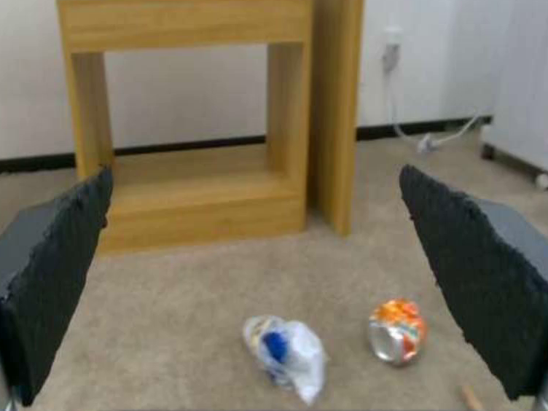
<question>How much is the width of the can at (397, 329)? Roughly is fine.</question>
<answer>My estimate is 10 centimeters.</answer>
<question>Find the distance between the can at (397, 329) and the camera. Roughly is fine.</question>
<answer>Looks like 59 centimeters.</answer>
